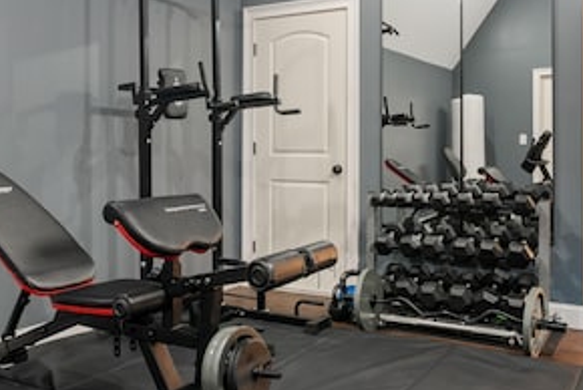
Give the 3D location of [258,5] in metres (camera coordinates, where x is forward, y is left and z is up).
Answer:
(4.80, 0.26, 1.50)

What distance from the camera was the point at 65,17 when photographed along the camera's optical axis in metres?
3.48

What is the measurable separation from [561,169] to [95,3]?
9.77ft

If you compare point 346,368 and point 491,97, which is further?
point 491,97

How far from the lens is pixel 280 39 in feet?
15.5

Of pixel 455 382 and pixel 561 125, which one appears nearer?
pixel 455 382

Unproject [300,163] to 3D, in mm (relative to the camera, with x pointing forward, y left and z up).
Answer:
(4638, -70, 241)

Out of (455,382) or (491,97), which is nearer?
(455,382)

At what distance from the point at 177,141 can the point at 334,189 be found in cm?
117

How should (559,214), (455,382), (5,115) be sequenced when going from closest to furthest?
1. (455,382)
2. (5,115)
3. (559,214)

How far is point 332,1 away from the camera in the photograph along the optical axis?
4.46 m

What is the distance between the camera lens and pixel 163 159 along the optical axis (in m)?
4.21

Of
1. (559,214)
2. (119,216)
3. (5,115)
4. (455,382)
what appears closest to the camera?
(119,216)

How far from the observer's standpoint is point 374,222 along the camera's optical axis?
3.83 meters

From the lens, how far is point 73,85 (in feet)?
11.6

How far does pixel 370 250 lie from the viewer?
3.81 meters

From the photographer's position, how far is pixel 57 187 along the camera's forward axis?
3.50 m

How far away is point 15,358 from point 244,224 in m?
2.21

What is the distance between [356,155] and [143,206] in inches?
93.1

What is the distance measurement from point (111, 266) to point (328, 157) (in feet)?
5.51

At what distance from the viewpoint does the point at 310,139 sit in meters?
4.59

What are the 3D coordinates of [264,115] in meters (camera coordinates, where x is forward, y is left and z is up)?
(4.77, 0.21, 0.62)

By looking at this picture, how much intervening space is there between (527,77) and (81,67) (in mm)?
2709
